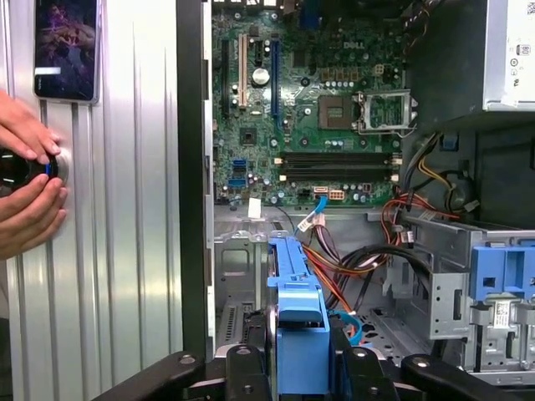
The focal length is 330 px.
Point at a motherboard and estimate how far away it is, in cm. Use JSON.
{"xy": [311, 99], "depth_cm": 41.6}
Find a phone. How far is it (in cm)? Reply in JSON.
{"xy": [68, 24], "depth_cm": 40.3}
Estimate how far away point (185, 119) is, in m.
0.26
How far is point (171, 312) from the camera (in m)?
0.45
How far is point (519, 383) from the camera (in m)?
0.30
